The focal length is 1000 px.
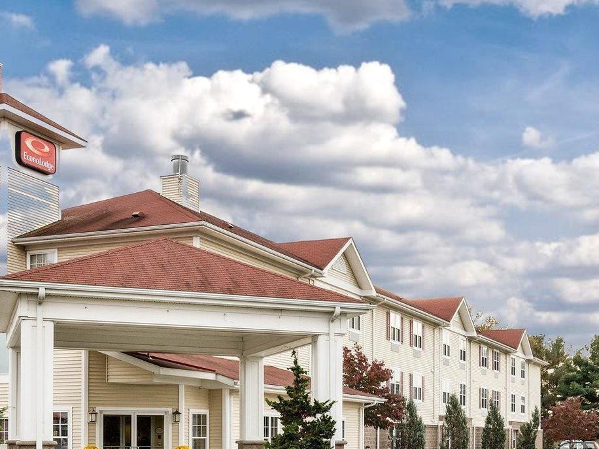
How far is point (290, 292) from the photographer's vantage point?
22.1 m

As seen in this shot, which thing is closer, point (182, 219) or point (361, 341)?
point (182, 219)

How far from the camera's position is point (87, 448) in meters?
28.3

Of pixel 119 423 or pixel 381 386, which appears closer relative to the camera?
pixel 119 423

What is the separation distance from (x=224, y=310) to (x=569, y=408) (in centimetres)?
5065

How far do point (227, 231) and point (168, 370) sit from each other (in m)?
7.43

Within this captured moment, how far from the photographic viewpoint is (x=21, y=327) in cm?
1929

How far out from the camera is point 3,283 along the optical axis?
19.0m

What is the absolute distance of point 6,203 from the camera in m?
35.6

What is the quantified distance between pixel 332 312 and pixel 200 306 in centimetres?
313

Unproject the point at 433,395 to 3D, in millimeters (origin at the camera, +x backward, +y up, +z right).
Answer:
(-53797, -9278, 7284)

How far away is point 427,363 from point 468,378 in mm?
7675

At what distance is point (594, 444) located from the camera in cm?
5815

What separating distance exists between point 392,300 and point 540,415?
33441mm

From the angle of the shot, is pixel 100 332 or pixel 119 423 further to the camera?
pixel 119 423

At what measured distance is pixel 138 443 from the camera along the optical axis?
2953 cm

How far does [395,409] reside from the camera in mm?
41523

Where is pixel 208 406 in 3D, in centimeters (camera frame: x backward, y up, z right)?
(-3112, -562, -280)

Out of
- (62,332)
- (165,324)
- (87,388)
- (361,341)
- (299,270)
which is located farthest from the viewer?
(361,341)

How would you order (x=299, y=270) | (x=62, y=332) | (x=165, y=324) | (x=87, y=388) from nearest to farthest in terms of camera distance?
1. (x=165, y=324)
2. (x=62, y=332)
3. (x=87, y=388)
4. (x=299, y=270)

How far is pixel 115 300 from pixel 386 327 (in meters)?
29.5

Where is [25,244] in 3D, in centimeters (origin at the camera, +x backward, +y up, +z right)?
(-3531, -73, -930)

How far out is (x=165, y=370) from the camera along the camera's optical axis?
2793cm
